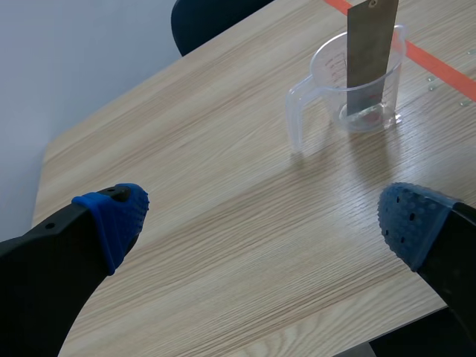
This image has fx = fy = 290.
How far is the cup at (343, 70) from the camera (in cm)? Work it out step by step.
Real size ≈ 10.9 cm
Opposite edges: (334, 36), (360, 131)
Size in pixels = √((360 − 334)² + (131 − 36)²) = 98 px
Distance = focal length × real size ÷ size in pixels = 290 × 10.9 ÷ 98 = 32.3 cm
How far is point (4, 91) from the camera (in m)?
0.58
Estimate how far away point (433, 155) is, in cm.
30.0
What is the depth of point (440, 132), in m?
0.31
